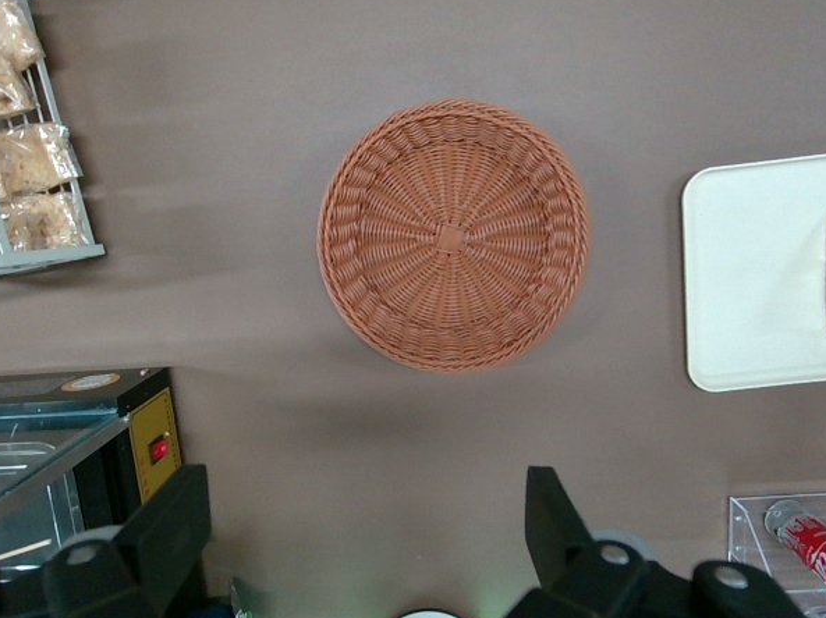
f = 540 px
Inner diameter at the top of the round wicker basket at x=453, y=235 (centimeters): 27.4
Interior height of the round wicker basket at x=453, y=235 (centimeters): 4.6
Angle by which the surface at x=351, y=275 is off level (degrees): 53
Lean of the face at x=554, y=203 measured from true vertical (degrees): 30
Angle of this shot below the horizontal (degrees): 79
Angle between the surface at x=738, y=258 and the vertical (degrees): 90
